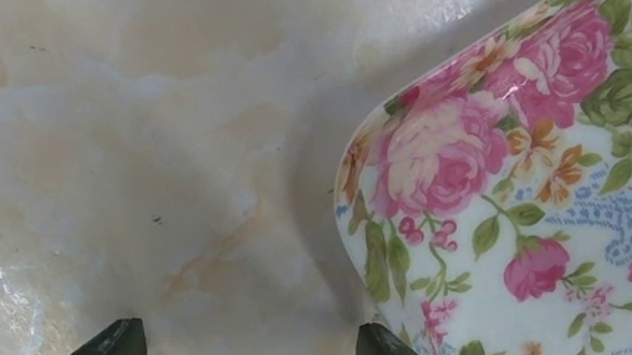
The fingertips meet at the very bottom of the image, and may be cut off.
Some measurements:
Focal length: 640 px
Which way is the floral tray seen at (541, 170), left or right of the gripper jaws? right
